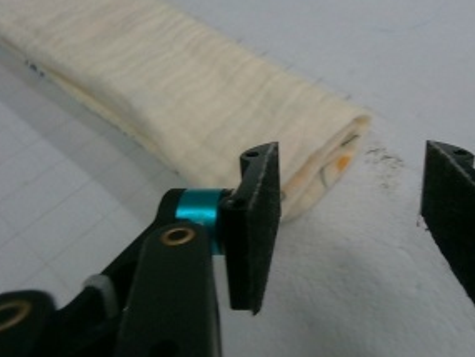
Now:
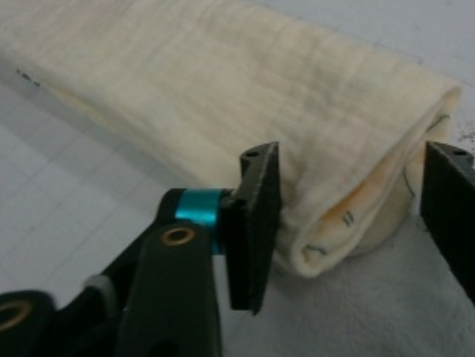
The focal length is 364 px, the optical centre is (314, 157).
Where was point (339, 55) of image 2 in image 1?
[284, 81]
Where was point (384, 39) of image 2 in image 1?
[325, 77]
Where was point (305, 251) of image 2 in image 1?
hidden
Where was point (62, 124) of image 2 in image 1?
[58, 108]
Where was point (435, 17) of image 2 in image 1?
[366, 66]
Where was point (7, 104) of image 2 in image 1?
[10, 87]
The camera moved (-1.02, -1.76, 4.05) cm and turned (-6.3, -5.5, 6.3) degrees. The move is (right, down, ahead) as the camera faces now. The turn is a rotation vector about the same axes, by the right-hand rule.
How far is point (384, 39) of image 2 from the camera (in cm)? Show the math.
In image 1: (325, 77)
Lens distortion: small
Without the rotation = (325, 77) rotated by (6.3, 5.5, -6.3) degrees = (350, 30)
Shift in x = 350 - 384 = -34 px
Pixels from centre = 350 - 314 = 36 px
Depth = (focal length * move right - pixels from centre * move ahead) / shift = (364 * (-1.02) - 36 * 4.05) / (-34) = (-371.28 - 145.8) / (-34) = -517.08 / (-34) = 15.2 cm
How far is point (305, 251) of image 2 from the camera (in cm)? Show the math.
In image 1: hidden, so can't triangulate
Estimated depth ~ 8.5 cm
